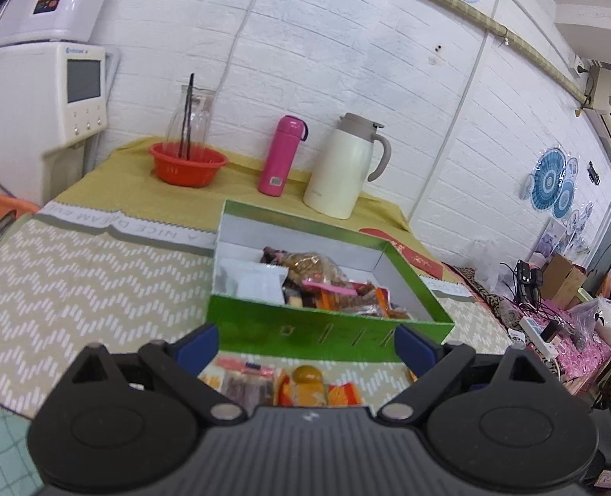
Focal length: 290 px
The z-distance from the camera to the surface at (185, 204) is four hundred ninety-five millimetres.
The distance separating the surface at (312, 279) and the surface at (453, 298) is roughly three hundred seventy-eight millimetres.
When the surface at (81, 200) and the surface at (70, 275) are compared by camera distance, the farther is the surface at (81, 200).
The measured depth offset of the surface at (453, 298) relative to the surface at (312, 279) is two hundred twenty-one millimetres.
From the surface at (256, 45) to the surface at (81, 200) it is five hundred twenty-two millimetres.
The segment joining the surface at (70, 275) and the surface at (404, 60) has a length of eight hundred sixty-eight millimetres.
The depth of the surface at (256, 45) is five hundred seventy-nine millimetres.
